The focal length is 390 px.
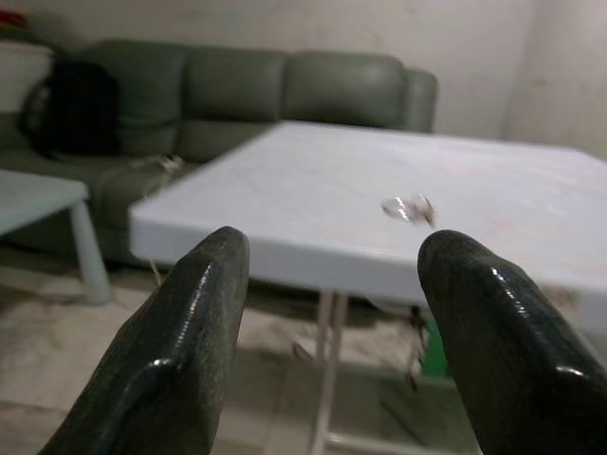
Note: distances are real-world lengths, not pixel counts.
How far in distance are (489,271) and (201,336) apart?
53mm

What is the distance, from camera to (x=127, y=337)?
2.34 inches

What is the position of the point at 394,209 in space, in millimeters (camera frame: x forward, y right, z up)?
(452, 106, 17)

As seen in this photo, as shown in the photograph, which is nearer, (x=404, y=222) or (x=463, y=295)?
(x=463, y=295)

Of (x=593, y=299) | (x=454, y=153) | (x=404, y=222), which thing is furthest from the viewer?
(x=454, y=153)

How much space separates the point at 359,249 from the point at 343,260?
1.7 cm

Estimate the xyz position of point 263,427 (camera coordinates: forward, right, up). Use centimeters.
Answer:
(95.3, -10.2, -51.0)

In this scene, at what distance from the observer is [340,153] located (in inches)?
30.07

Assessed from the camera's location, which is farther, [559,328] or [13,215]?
[13,215]

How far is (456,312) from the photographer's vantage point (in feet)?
0.262

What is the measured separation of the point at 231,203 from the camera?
0.429m

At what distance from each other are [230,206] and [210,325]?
0.362m

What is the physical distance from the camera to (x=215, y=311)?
67 millimetres

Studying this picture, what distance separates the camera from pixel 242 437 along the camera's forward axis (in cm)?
92.4

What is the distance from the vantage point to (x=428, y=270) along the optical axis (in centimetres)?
9.7

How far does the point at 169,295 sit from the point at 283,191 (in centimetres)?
42.5

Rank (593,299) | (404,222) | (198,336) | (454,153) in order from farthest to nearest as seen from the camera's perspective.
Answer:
(454,153), (404,222), (593,299), (198,336)

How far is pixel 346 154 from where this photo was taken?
751mm

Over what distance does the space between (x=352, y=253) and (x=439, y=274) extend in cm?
23.2

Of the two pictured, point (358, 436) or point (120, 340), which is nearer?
point (120, 340)

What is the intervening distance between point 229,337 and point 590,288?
0.320 m

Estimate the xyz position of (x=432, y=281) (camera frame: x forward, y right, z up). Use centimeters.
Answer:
(9.4, 3.1, -1.4)

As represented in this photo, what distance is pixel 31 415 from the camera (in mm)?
952
